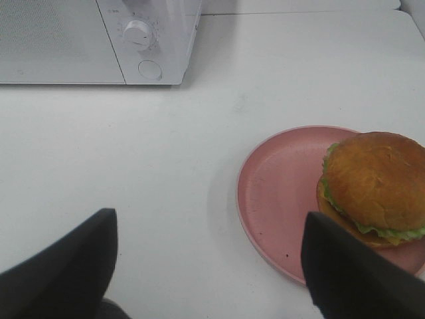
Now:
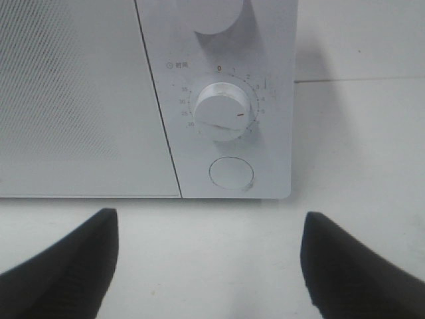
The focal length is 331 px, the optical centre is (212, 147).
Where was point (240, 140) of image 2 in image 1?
[151, 51]
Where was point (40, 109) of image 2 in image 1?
[45, 31]
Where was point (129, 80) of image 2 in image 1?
[90, 18]
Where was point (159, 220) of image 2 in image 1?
[115, 97]
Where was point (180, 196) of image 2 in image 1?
[125, 83]
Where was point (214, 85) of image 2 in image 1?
[132, 22]
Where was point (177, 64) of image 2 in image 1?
[113, 11]
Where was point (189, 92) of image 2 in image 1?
[121, 24]
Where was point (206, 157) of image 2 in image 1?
[135, 60]
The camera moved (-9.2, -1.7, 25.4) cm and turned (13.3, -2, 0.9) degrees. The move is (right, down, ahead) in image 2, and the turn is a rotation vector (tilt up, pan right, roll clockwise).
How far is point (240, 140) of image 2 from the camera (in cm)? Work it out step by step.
Match in image 1: (151, 51)
Lens distortion: small
Corrected for the turn = (151, 51) rotated by (-13.3, 2, -0.9) degrees = (164, 132)
Parallax in x = 164 - 240 = -76 px
Pixels from centre = 164 - 212 = -48 px
Depth = (focal length * move right - pixels from centre * move ahead) / parallax = (331 * (-9.2) - (-48) * 25.4) / (-76) = (-3045.2 - (-1219.2)) / (-76) = -1826 / (-76) = 24.0 cm
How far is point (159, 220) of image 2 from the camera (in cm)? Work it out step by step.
Match in image 1: (115, 97)
Lens distortion: small
Corrected for the turn = (115, 97) rotated by (-13.3, 2, -0.9) degrees = (128, 176)
Parallax in y = 176 - 220 = -44 px
Pixels from centre = 176 - 147 = 29 px
Depth = (focal length * move down - pixels from centre * move ahead) / parallax = (331 * (-1.7) - 29 * 25.4) / (-44) = (-562.7 - 736.6) / (-44) = -1299.3 / (-44) = 29.5 cm
